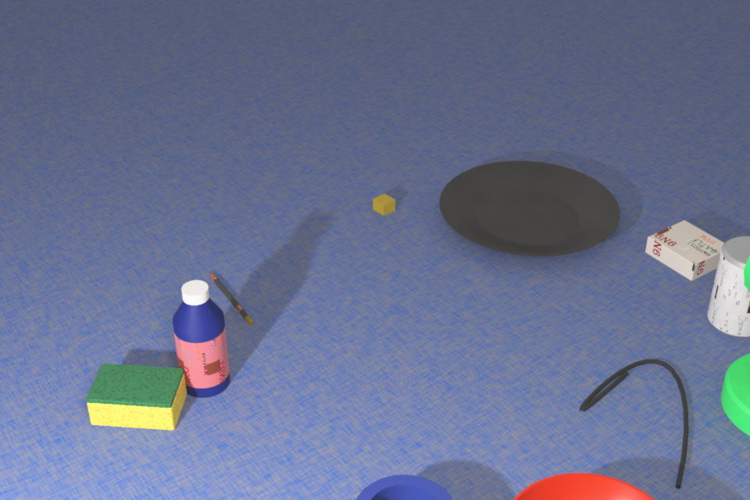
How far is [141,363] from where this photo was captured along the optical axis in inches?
52.45

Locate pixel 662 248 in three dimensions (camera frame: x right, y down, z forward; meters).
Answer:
(0.397, -0.003, 1.499)

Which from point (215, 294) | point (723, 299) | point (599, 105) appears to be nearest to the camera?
point (723, 299)

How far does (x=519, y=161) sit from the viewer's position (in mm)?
1694

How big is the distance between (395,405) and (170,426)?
0.259 meters

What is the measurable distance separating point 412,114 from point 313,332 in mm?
616

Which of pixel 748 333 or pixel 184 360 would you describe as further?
pixel 748 333

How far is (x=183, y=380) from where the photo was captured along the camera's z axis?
4.153 ft

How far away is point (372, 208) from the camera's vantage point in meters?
1.625

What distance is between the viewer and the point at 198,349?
48.80 inches

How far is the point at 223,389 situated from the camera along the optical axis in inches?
50.74

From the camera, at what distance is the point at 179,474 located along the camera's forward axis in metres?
1.180

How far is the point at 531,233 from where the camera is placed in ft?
5.127

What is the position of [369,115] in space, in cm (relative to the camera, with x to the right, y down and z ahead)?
(-1.0, -23.2, 187.4)

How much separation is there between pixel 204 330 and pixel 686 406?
562mm

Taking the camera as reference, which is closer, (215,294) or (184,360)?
(184,360)

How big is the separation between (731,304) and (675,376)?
12.6 cm
